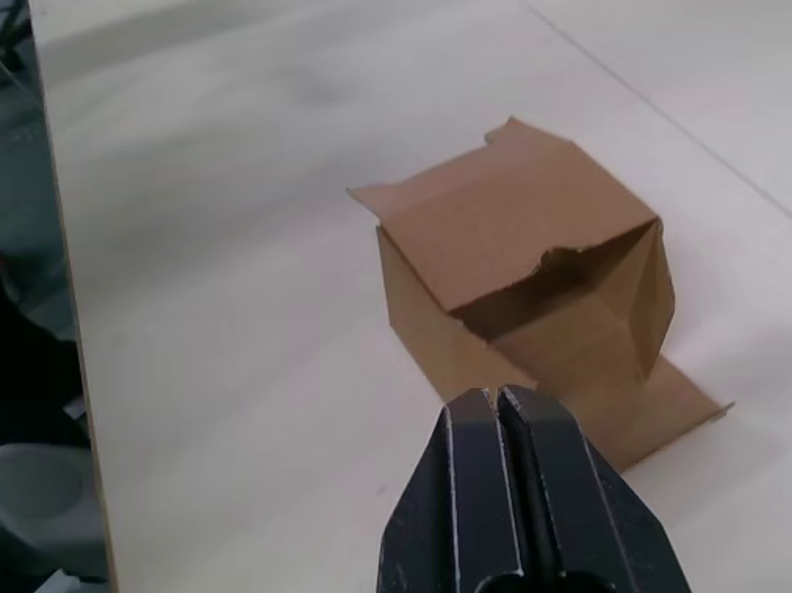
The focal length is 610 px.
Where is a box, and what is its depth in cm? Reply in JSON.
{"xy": [525, 273], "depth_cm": 22.8}
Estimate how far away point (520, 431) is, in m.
0.08
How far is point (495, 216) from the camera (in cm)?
24.6
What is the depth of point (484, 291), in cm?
22.4
